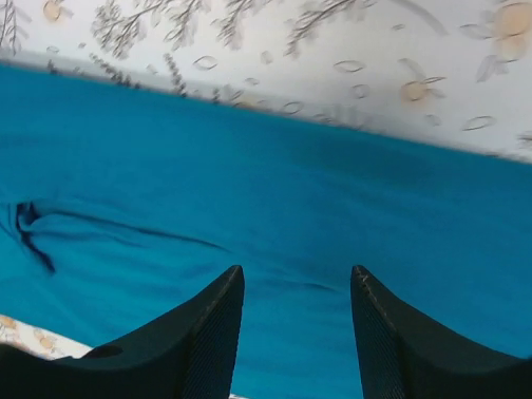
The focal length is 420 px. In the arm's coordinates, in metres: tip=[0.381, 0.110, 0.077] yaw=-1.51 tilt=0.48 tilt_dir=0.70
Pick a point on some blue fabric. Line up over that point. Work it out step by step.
Blue fabric: pixel (157, 191)
Going straight down, the gripper lands at: (335, 201)
Error right in the image ≈ -0.100 m
Error up in the image ≈ -0.007 m (measured parallel to the ground, though from here the point appears above the landing spot)
Image right, in the arm's axes = (cos(yaw), sin(yaw)) = (cos(-1.51), sin(-1.51)) = (0.061, -0.998)
Image up, in the arm's axes = (-sin(yaw), cos(yaw)) = (0.998, 0.061)
Move = error right · image right + error up · image up = -0.100 · (0.061, -0.998) + (-0.007) · (0.998, 0.061) = (-0.013, 0.099) m
Target = tip + move = (0.381, 0.110) + (-0.013, 0.099) = (0.368, 0.209) m
Distance to move = √((-0.013)² + 0.099²) = 0.100 m
Lined up before the move (within 0.02 m)? 0.100 ≥ 0.02, so no
